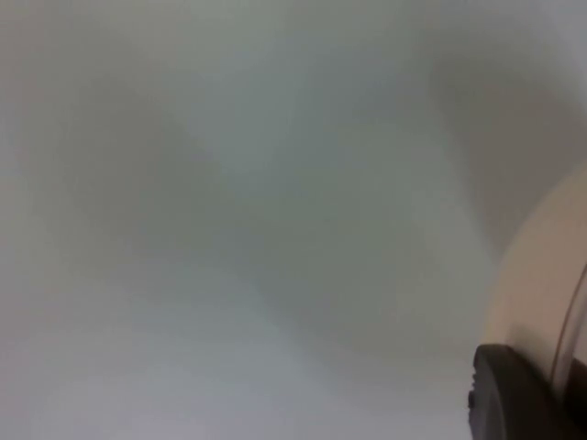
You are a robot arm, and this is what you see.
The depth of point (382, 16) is 22.0 cm.
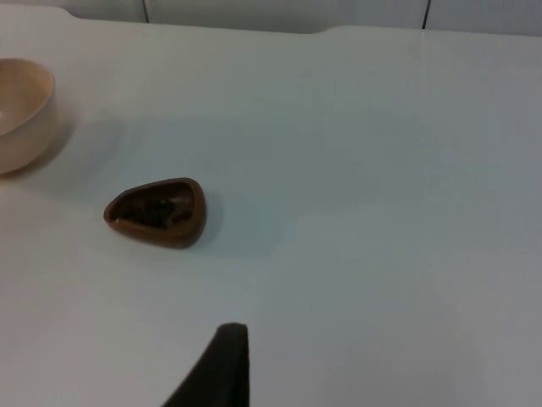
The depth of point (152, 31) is 72.6 cm.
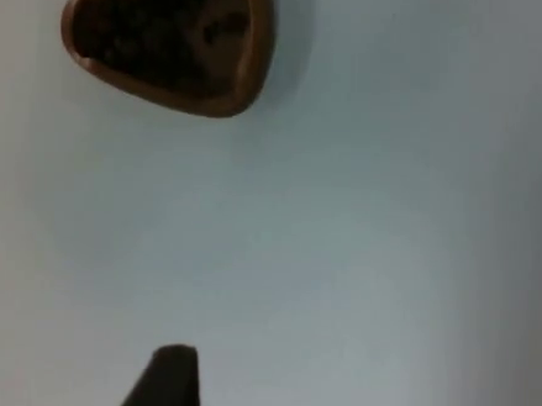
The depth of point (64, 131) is 35.5 cm.
